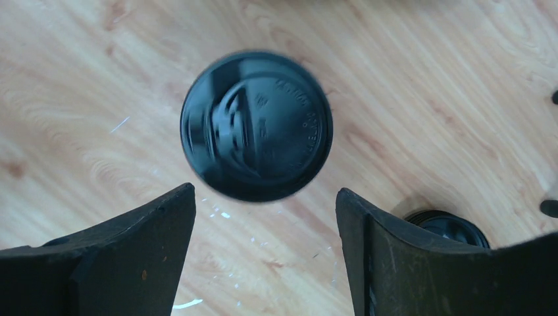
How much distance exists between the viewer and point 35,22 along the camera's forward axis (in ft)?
0.794

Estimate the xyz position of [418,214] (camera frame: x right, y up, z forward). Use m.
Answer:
(0.148, -0.061, 0.293)

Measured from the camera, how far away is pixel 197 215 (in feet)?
0.927

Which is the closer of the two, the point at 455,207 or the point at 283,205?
the point at 283,205

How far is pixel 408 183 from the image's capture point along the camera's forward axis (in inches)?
11.79

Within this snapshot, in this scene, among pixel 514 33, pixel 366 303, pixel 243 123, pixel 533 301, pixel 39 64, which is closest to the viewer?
pixel 533 301

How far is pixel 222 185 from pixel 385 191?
202 millimetres

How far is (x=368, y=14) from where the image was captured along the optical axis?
10.55 inches

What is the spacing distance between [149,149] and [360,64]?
0.220 m

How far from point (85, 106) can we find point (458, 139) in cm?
37.1

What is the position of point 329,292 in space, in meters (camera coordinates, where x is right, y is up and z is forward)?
(0.059, -0.150, 0.311)

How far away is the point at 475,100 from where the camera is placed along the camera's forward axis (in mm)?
292

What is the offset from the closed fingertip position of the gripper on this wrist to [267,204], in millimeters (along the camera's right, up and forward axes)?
(-3, -31, 139)

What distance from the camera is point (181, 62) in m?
0.259

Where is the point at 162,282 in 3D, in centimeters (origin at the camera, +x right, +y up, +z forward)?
(-4.3, -4.8, 10.6)

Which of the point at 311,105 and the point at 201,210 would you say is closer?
the point at 311,105

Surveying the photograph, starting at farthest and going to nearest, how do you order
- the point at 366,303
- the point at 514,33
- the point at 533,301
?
the point at 514,33 > the point at 366,303 > the point at 533,301

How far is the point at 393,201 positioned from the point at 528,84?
7.38 inches

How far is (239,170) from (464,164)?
0.877ft

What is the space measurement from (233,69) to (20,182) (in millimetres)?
255

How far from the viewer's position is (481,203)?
31.2 cm

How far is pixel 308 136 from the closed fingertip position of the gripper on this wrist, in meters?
0.038

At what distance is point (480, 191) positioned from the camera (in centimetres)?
31.0

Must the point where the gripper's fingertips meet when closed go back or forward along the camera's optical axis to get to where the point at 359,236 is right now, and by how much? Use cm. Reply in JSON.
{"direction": "back", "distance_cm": 4.6}

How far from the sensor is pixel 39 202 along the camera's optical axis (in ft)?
0.870

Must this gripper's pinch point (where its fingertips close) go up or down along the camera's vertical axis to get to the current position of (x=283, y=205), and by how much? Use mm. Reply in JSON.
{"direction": "down", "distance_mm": 32}

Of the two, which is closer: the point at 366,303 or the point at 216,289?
the point at 366,303
